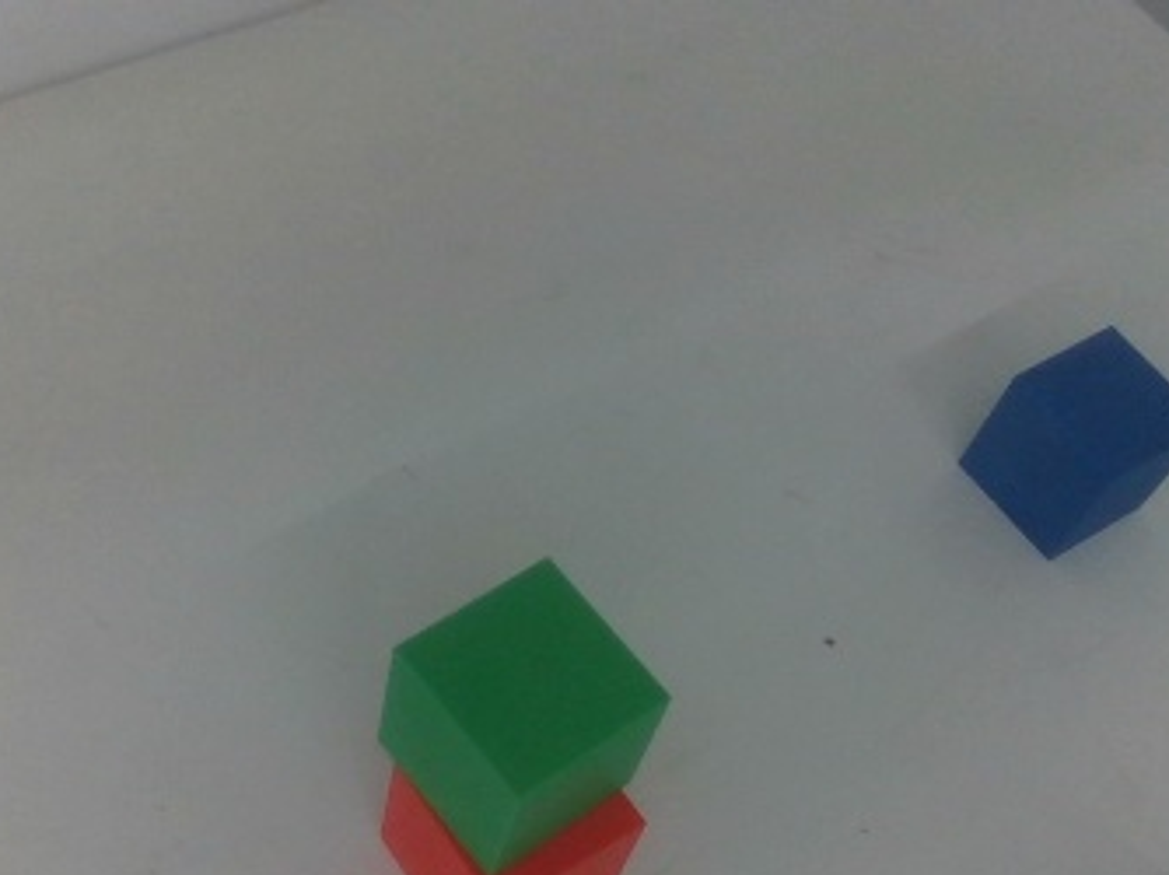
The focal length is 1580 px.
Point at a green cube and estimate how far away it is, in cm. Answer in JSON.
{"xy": [526, 701], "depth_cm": 38.0}
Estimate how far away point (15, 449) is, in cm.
53.6
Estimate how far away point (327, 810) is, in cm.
48.2
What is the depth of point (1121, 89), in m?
0.727
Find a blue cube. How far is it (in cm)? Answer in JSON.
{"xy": [1097, 425], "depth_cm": 54.0}
